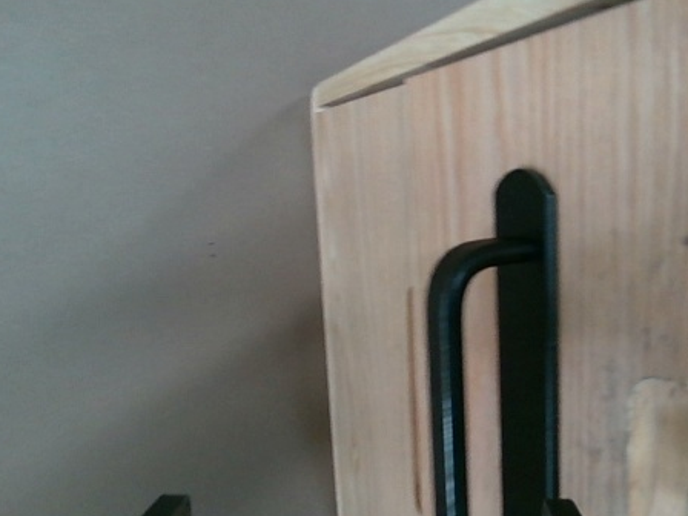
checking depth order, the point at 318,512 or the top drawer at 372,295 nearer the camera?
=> The top drawer at 372,295.
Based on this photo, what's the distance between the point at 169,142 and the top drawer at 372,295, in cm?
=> Roughly 15.9 centimeters.
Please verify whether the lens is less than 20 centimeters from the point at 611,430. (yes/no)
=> Yes.
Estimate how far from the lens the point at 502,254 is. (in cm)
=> Roughly 16.4 centimeters.
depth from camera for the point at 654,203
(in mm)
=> Roughly 127 millimeters.
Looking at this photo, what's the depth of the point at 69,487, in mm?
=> Roughly 380 millimeters.
